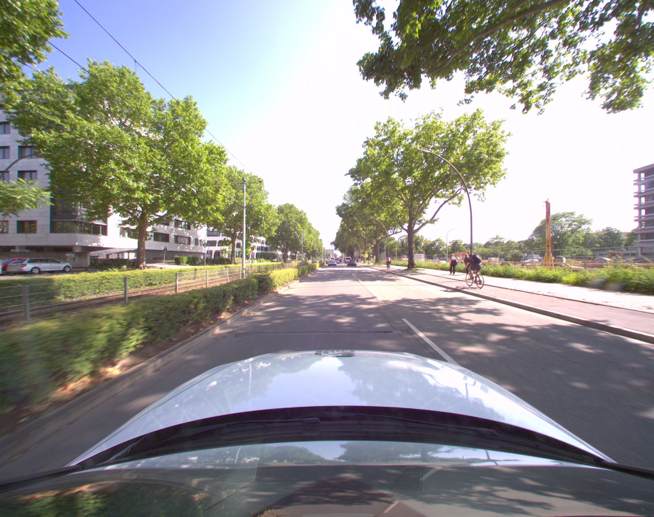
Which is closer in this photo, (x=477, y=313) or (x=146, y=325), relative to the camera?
(x=146, y=325)

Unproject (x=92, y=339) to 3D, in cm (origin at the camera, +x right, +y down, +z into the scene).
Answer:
(-283, 96, 289)

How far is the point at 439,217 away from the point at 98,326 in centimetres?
2789

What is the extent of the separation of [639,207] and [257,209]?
356ft

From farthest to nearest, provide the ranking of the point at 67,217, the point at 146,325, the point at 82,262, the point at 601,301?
the point at 67,217 > the point at 82,262 > the point at 601,301 > the point at 146,325

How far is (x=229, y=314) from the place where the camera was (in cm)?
661

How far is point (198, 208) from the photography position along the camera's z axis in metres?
31.1

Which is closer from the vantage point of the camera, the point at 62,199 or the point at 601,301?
the point at 601,301

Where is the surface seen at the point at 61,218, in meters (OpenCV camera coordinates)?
(-35.65, -5.04, 32.27)

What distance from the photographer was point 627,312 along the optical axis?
6.36m

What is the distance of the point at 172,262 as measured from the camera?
44.2m

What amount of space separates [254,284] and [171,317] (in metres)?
4.39

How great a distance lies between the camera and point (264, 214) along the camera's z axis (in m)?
49.2

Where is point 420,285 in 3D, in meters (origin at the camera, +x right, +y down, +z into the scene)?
(5.24, 1.67, 14.48)

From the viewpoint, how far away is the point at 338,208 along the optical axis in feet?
178

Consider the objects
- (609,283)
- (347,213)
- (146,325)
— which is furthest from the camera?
(347,213)

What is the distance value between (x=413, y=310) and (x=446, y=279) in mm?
11055

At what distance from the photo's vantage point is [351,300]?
29.5 ft

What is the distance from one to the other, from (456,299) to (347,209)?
4287 cm

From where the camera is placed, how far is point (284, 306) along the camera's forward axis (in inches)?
325

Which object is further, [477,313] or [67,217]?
[67,217]

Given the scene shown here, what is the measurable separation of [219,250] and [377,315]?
268 ft

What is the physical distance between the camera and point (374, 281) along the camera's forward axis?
16416 millimetres
